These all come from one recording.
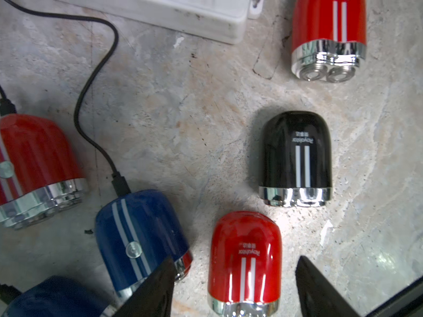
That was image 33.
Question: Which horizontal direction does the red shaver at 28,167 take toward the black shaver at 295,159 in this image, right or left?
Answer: Right

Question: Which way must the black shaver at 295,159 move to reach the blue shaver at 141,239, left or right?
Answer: Left

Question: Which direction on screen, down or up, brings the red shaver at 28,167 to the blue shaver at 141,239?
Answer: Down

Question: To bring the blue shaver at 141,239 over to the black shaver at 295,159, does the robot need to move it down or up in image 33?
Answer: Up

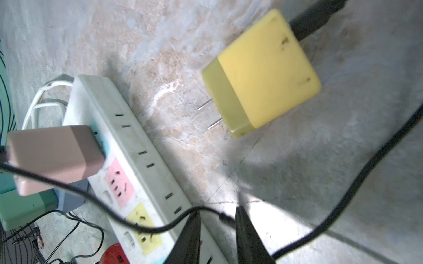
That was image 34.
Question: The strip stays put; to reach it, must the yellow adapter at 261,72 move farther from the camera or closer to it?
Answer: Farther

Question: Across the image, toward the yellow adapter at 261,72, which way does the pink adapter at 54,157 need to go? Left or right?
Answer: Right

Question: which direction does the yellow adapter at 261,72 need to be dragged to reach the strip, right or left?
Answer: Left

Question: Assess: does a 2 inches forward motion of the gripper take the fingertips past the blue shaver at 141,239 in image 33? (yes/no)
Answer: Yes

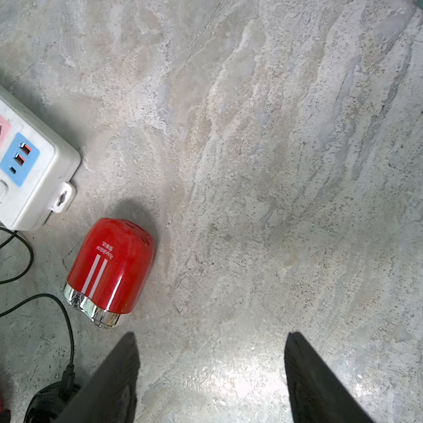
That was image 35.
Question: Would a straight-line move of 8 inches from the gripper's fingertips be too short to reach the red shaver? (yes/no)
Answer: No

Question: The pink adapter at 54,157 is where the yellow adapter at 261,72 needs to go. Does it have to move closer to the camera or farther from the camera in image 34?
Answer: Farther

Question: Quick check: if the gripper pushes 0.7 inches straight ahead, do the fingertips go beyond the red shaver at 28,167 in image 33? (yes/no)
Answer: No

